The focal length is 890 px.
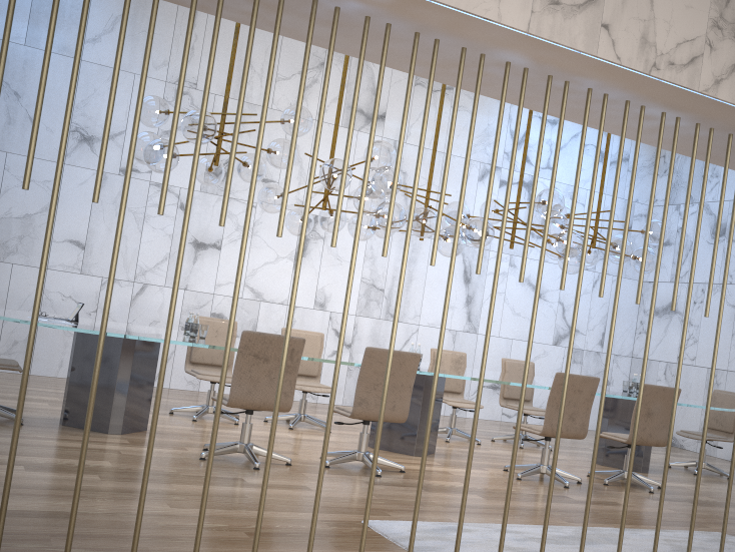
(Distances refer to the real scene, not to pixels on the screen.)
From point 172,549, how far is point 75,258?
7182mm

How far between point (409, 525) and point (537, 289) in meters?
1.89

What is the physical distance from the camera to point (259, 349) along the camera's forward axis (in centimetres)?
655

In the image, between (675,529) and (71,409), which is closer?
(675,529)

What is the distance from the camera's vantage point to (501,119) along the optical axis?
4.05 metres

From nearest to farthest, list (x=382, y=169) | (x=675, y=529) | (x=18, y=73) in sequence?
(x=675, y=529) < (x=382, y=169) < (x=18, y=73)

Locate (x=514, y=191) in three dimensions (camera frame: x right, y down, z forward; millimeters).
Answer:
(2208, -1264, 13298)

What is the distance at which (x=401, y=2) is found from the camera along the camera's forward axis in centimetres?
368

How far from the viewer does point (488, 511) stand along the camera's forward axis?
6.12 m

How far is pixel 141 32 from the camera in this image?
10987mm

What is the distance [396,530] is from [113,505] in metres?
1.57

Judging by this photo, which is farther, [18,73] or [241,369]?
[18,73]

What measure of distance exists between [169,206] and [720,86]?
26.4 feet

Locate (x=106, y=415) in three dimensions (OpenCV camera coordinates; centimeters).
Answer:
(-207, 111, 715)

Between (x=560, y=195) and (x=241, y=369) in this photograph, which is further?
(x=560, y=195)

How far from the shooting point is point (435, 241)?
3.92 m

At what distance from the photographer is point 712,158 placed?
17.9 ft

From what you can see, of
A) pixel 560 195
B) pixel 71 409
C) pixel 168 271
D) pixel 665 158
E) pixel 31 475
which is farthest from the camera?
pixel 665 158

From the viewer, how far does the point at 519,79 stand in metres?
4.48

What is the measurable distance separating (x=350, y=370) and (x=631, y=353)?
16.4 feet

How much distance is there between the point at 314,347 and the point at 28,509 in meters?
5.27

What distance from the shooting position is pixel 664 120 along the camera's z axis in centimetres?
446

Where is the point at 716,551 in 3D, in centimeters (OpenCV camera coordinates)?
(230, 182, 574)
